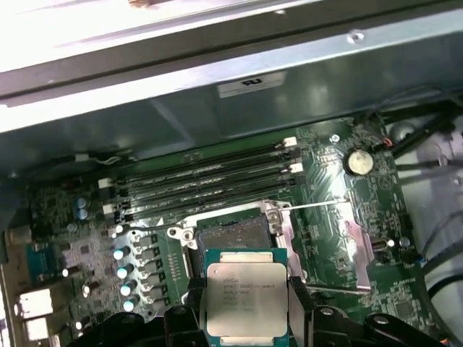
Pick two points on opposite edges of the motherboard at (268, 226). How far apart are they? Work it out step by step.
Actual span ≈ 29.6 cm
Edge pixels: (31, 232), (410, 223)
Span in the image = √((410 - 31)² + (232 - 223)²) = 379 px
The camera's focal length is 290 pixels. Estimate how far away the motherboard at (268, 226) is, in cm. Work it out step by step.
Depth = focal length × actual span / span in the image = 290 × 29.6 / 379 = 22.6 cm
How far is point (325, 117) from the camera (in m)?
0.235
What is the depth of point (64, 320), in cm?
22.3
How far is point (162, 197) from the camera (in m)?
0.235
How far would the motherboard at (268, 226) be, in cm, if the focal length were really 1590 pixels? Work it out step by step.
Depth = focal length × actual span / span in the image = 1590 × 29.6 / 379 = 124.2 cm
